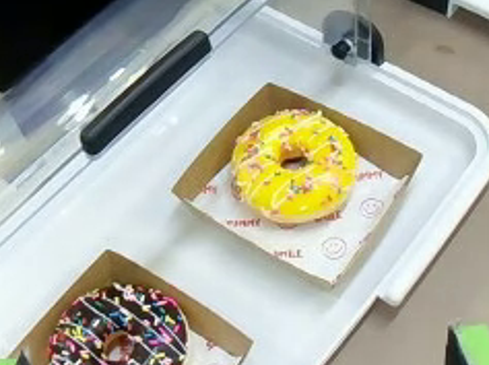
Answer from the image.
width of the yellow donut at (294, 159)?
1. 181 mm
2. 91 mm
3. 359 mm
2. 91 mm
What distance is the yellow donut at (294, 159) from the camera at?
1. 1068 mm
2. 291 mm
3. 557 mm
4. 152 mm
3. 557 mm
